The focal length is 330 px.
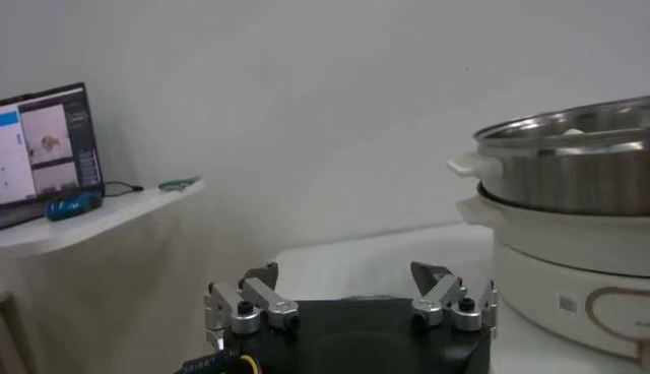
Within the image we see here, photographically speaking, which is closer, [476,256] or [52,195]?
[476,256]

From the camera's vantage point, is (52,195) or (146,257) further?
(146,257)

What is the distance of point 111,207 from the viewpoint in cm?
52.3

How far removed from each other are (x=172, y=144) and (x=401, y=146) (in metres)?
0.54

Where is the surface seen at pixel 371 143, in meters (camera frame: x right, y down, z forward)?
(0.095, -0.102, 0.736)

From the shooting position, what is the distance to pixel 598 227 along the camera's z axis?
290mm

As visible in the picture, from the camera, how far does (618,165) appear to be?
0.877ft

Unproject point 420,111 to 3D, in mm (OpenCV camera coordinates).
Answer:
(197, -167, 708)

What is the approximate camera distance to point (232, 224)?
816mm

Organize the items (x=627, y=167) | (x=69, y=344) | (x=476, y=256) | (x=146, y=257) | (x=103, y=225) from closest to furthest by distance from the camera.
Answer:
1. (x=627, y=167)
2. (x=103, y=225)
3. (x=476, y=256)
4. (x=146, y=257)
5. (x=69, y=344)

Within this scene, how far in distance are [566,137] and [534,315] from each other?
0.662ft

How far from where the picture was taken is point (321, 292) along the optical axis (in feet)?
1.84

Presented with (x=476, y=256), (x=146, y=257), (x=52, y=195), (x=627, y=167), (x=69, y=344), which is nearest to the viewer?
(x=627, y=167)

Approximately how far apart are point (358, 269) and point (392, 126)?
31.5cm

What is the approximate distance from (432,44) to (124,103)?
713mm

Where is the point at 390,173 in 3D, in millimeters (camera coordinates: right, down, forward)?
(139, -37, 744)

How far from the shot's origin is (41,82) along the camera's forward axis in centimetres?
80.5

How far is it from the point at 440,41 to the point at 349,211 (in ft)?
1.33

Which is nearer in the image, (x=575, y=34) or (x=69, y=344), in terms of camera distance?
(x=575, y=34)

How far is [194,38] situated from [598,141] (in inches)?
29.90

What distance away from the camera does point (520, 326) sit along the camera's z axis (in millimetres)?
385

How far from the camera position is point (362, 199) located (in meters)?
0.77

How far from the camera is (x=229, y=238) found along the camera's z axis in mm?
824
